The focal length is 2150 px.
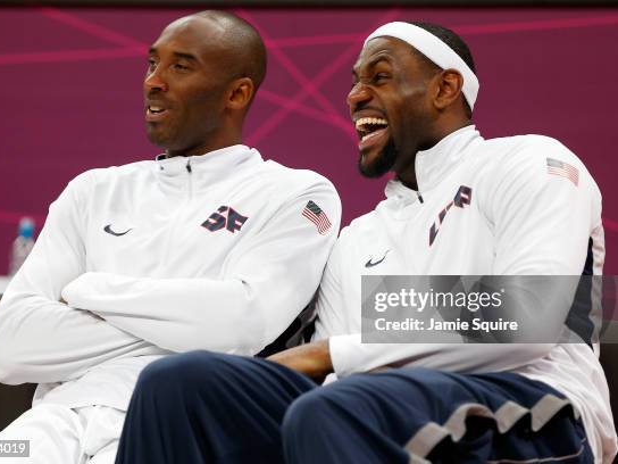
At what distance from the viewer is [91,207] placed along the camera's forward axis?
6.21 m

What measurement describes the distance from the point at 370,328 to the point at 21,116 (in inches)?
157

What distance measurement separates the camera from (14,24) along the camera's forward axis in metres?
9.13

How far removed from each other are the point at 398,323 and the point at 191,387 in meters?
1.10

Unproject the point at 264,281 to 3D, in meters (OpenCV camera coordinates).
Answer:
(-0.12, 0.13, 5.56)

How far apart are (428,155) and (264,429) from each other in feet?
5.55

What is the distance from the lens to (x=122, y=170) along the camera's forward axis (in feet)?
21.2

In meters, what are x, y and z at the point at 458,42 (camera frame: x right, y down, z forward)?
(0.44, -0.55, 6.28)

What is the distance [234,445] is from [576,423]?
0.76 metres

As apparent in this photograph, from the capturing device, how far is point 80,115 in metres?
8.99

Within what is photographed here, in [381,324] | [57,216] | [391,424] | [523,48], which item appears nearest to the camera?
[391,424]

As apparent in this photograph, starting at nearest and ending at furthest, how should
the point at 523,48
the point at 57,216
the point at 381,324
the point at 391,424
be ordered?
the point at 391,424, the point at 381,324, the point at 57,216, the point at 523,48

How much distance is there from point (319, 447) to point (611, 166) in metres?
4.81

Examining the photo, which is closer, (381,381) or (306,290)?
(381,381)

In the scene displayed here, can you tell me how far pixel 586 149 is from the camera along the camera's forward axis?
8.54m

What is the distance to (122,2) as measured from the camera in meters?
9.09

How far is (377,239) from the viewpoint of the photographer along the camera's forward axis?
5.90m

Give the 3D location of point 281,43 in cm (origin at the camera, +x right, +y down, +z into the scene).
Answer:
(-12, -78, 893)

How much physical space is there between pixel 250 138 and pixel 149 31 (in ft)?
2.17

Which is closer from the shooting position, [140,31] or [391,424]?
[391,424]

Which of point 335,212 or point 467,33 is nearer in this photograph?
point 335,212

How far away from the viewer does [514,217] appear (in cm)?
495

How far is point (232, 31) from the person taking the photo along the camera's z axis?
6460 mm
